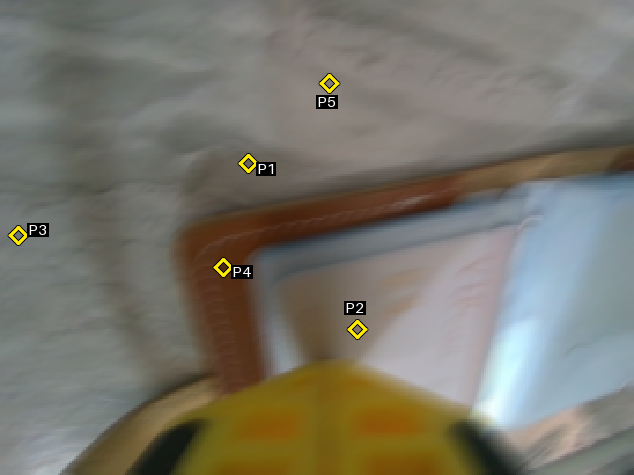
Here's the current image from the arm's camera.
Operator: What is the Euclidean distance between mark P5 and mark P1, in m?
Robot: 0.020 metres
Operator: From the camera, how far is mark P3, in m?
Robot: 0.062 metres
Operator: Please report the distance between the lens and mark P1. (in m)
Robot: 0.068 metres
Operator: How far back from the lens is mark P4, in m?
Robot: 0.073 metres
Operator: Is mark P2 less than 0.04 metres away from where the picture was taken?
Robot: no
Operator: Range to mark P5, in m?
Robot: 0.066 metres
